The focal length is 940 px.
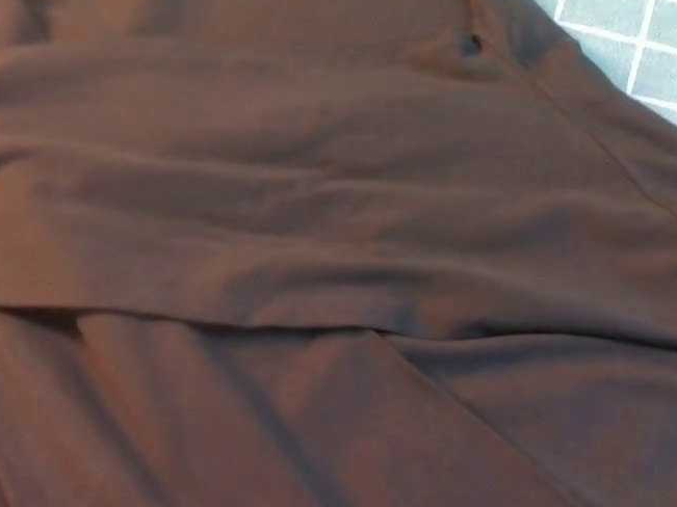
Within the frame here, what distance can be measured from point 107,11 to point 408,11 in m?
0.163

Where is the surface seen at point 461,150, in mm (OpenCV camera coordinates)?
(61, -51, 463)

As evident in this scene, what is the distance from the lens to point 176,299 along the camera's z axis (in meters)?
0.425

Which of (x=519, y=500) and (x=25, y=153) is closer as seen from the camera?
(x=519, y=500)

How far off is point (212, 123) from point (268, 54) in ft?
0.179

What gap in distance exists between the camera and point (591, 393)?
1.297 ft

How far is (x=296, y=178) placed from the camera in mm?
457

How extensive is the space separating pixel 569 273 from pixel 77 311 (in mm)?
220

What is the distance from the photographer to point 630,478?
0.375 meters

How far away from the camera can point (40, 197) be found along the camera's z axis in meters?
0.457

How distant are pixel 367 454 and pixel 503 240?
12.0 cm

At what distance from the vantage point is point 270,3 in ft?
1.726

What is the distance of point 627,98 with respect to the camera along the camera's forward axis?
1.560 ft

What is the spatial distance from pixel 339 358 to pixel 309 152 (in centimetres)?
11.2

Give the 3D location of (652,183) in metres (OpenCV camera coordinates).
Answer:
(0.153, -0.034, 0.450)

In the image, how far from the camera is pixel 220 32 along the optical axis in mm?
516

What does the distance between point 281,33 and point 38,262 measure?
176mm

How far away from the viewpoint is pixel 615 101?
0.474 meters

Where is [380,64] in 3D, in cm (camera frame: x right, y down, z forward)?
(2.2, -9.9, 49.4)

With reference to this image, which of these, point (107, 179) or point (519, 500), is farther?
point (107, 179)

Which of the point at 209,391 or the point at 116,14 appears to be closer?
the point at 209,391
